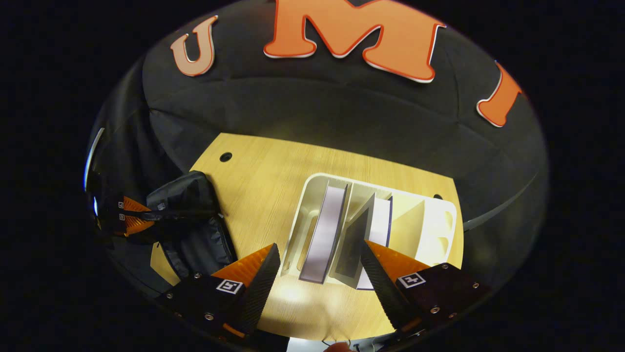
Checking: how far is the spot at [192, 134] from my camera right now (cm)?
about 65.2 cm
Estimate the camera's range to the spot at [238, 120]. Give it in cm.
about 51.3 cm
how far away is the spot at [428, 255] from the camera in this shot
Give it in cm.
about 22.3 cm
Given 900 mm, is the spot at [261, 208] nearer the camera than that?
yes
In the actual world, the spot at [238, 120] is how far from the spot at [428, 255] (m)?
about 0.744 m
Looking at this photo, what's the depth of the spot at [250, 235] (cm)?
about 39.6 cm
